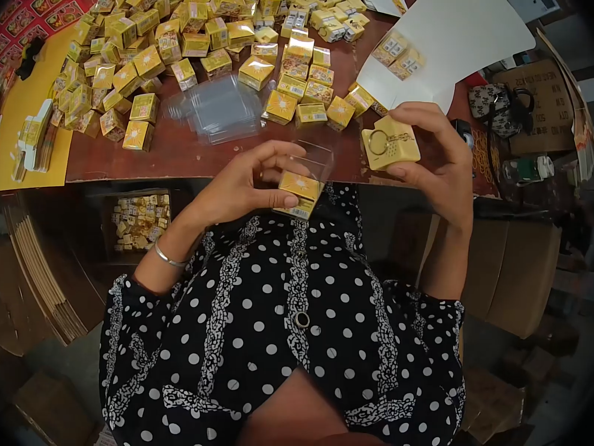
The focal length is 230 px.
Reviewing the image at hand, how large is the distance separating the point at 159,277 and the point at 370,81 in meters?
0.559

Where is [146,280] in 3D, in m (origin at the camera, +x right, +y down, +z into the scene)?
(-0.224, 0.088, 0.282)

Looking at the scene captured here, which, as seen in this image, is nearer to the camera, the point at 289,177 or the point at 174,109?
the point at 289,177

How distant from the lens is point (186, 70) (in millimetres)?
303

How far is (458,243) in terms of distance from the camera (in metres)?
0.245

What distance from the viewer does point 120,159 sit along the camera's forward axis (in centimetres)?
33.6

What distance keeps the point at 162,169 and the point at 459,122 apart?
0.658 m

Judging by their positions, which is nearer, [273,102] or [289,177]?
[289,177]

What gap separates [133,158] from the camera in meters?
0.342

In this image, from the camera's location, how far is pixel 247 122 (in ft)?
1.237

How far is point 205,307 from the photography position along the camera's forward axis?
0.689ft

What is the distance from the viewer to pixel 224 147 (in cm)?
37.7

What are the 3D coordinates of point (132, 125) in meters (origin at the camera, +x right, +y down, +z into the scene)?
(-0.296, -0.174, 0.307)

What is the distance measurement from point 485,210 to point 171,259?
161.0 centimetres

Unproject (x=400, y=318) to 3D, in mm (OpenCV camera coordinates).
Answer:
(127, 118, 244)

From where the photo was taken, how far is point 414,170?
0.192 m

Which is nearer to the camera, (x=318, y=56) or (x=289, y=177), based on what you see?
(x=289, y=177)

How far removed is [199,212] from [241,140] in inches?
7.24

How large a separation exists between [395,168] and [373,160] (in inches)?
1.00

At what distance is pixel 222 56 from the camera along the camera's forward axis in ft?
1.074

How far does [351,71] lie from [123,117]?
1.591 feet
